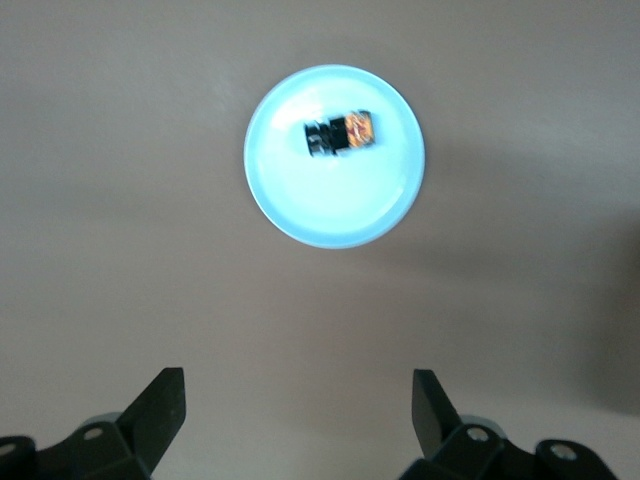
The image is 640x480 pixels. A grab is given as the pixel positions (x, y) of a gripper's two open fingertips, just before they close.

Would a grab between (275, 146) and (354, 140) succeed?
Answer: No

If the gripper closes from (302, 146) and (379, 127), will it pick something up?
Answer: Yes

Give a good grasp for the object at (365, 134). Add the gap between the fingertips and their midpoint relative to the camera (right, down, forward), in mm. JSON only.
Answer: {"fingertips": [[335, 106], [343, 163]], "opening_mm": 58, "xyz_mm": [17, -113, 403]}

